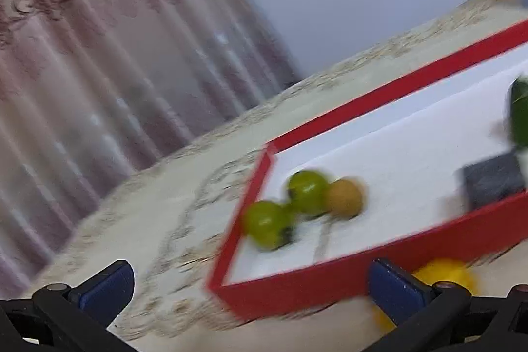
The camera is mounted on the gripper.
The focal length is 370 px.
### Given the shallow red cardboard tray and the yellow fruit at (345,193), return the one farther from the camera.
the yellow fruit

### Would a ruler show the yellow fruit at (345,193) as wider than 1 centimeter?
yes

